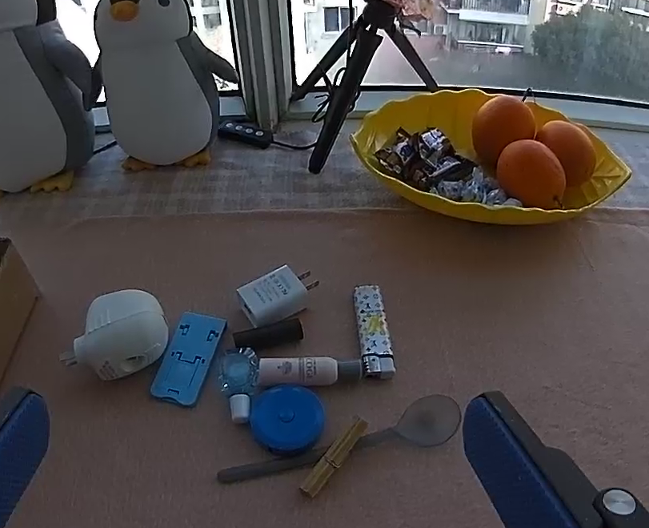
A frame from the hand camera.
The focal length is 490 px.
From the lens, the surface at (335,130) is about fifty centimetres away.
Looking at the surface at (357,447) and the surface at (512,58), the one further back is the surface at (512,58).
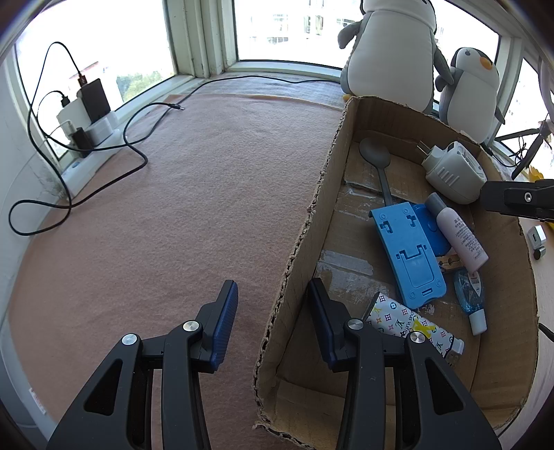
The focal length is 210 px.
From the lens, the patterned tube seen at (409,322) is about ten centimetres away.
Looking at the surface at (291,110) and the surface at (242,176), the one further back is the surface at (291,110).
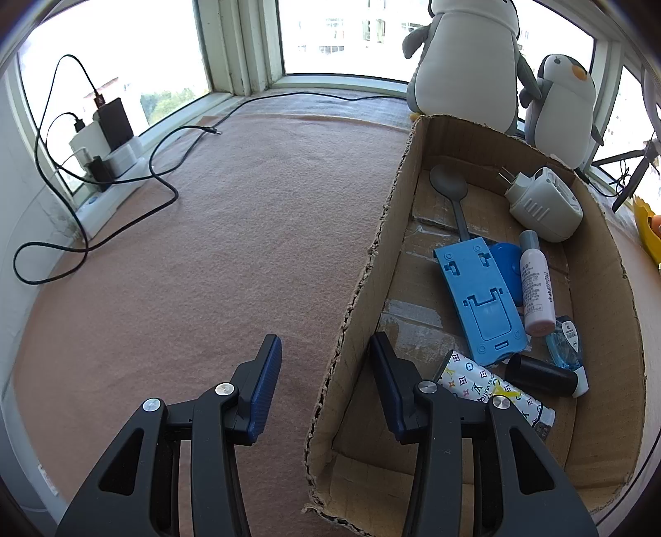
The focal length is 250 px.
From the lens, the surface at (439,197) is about nineteen centimetres away.
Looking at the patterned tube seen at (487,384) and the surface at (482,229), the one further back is the surface at (482,229).
